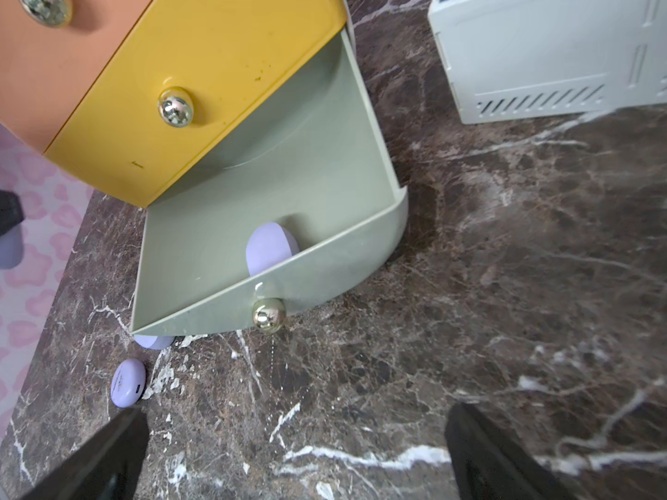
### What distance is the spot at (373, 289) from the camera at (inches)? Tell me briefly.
In camera coordinates, the spot at (373, 289) has a depth of 9.2 in.

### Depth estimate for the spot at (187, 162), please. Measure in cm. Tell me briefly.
The estimated depth of the spot at (187, 162) from the camera is 23.5 cm.

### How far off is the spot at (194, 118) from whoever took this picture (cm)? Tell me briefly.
From the viewpoint of this photo, the spot at (194, 118) is 20.7 cm away.

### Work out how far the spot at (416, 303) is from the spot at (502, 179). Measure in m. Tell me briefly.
The distance from the spot at (416, 303) to the spot at (502, 179) is 0.091 m.

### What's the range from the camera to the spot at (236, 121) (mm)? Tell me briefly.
The camera sees the spot at (236, 121) at a depth of 218 mm.

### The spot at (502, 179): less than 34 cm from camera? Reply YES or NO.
YES

